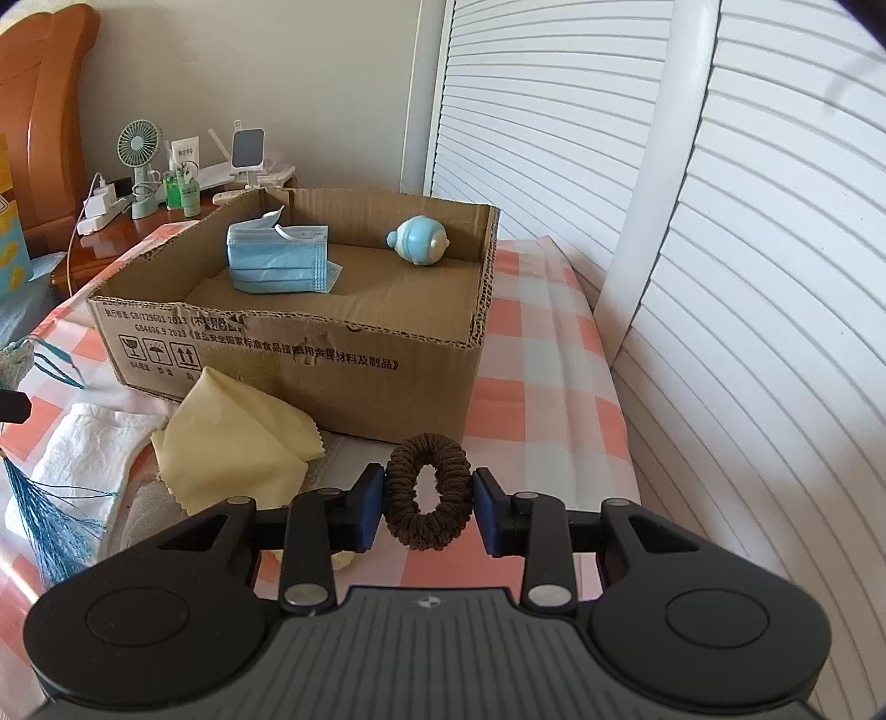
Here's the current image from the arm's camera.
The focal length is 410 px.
[request] If the camera faces along -z, as in OpenGL, which would have the smaller z coordinate, the brown scrunchie or the light blue round toy? Answer in JSON.
[reply] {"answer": "the light blue round toy"}
[request] If the photo were flipped upside down, which of the brown scrunchie or the light blue round toy would end up nearer the top edge? Answer in JSON.
[reply] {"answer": "the brown scrunchie"}
[request] To drag a selection box from the center of the brown scrunchie to the center of the light blue round toy in top-origin pixel coordinates, would the y displacement be positive or negative? Answer in JSON.
[reply] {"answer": "negative"}
